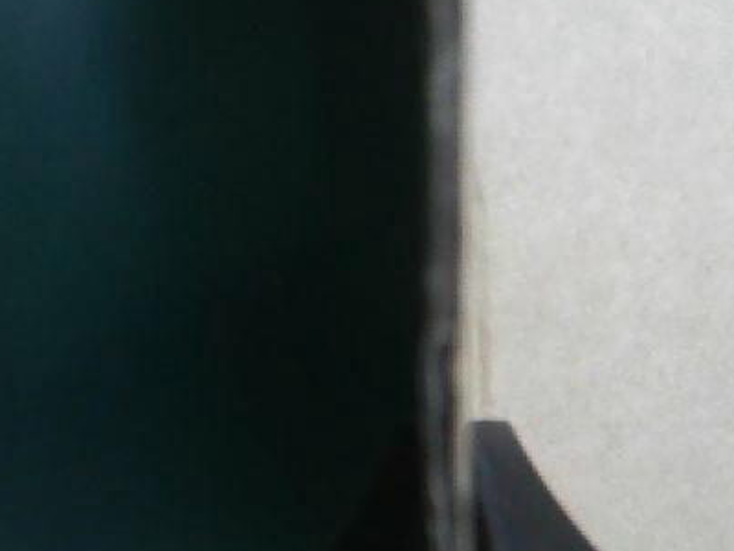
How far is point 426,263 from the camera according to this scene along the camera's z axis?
0.471 ft

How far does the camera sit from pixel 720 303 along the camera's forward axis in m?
0.171

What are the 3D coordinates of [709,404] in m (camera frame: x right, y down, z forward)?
(0.068, 0.026, 0.176)

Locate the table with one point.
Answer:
(88, 226)

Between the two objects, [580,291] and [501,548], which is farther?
[580,291]

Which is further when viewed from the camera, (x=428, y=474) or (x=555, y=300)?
(x=555, y=300)

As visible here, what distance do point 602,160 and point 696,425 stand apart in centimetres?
6.0

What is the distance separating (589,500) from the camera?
0.171 m

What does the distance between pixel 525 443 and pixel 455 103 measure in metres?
0.063

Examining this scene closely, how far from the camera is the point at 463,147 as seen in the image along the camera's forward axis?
0.144 metres

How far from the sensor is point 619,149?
0.155m

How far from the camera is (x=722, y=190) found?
6.49 inches

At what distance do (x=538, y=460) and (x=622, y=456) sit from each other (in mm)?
19

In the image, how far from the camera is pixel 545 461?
0.165 m

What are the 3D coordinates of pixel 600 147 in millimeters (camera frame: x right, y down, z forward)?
(40, -22, 154)

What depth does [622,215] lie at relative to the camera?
15.8cm
